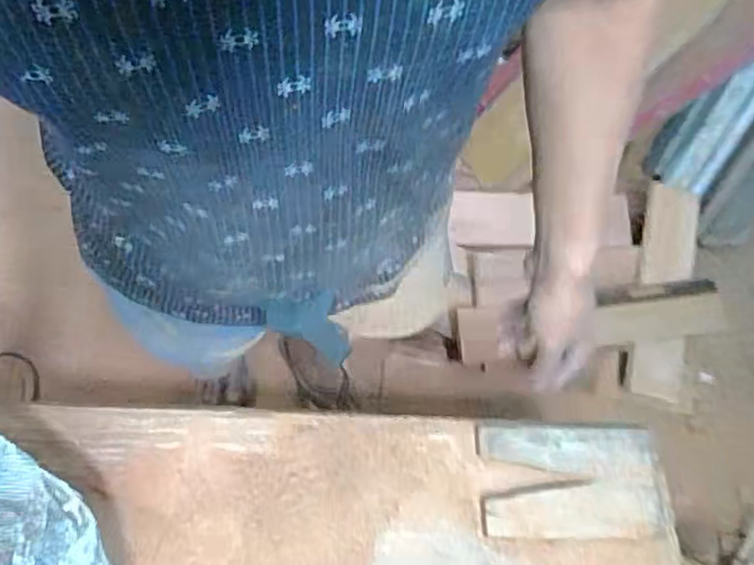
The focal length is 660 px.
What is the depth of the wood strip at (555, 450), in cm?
75.2
